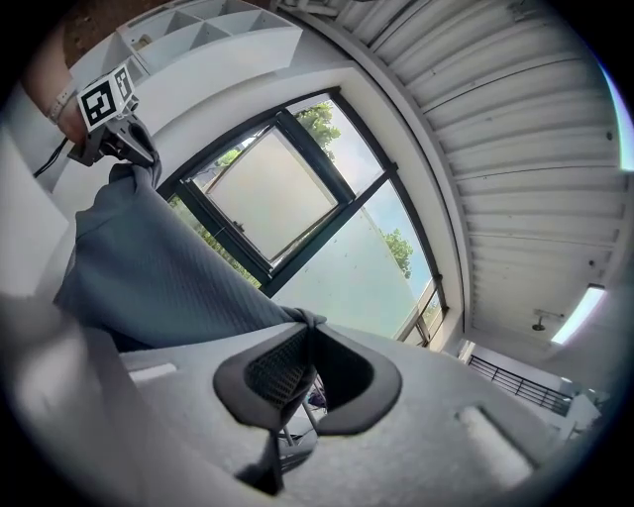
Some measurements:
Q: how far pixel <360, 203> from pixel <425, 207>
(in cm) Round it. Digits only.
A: 83
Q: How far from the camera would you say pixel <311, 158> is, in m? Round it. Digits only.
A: 0.97
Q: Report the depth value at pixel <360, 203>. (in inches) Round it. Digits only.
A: 43
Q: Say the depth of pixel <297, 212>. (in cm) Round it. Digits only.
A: 110
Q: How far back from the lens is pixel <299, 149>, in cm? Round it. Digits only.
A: 96
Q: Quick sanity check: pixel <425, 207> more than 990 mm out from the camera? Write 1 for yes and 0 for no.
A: 1
